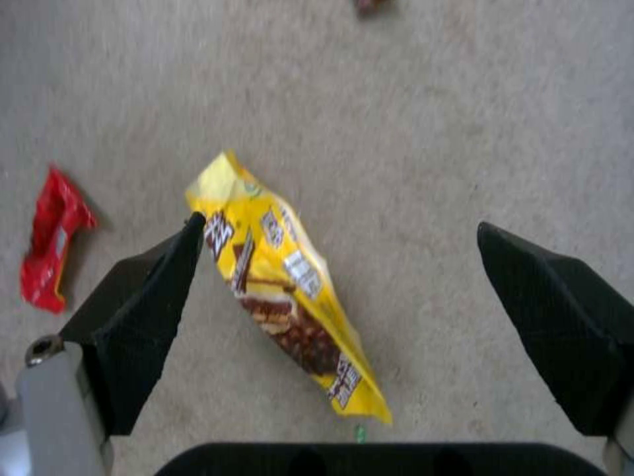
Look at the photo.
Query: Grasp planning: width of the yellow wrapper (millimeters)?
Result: Maybe 63 mm.
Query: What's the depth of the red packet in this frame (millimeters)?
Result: Its depth is about 202 mm.
